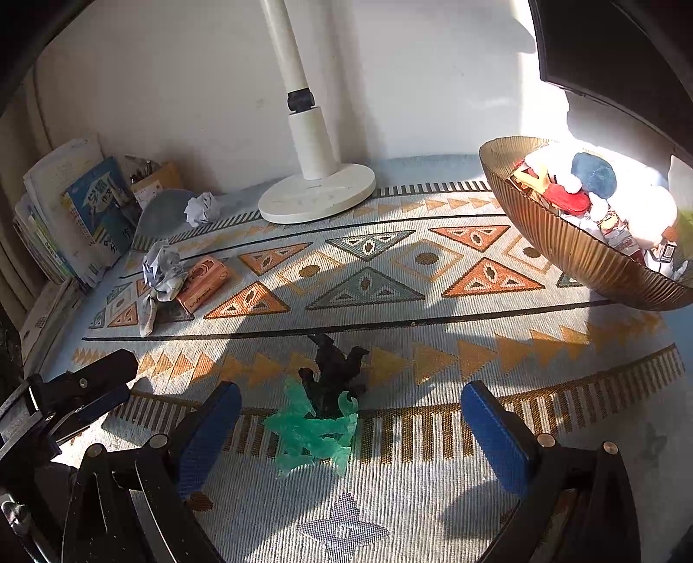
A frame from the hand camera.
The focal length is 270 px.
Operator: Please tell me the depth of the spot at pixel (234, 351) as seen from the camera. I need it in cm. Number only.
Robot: 18
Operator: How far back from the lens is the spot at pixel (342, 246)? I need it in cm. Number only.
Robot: 24
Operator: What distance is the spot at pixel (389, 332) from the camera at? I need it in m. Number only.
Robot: 0.17
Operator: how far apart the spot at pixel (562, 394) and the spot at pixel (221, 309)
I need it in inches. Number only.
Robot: 10
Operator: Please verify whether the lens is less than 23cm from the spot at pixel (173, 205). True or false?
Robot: false
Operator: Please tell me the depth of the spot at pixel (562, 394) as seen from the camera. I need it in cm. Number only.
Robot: 11
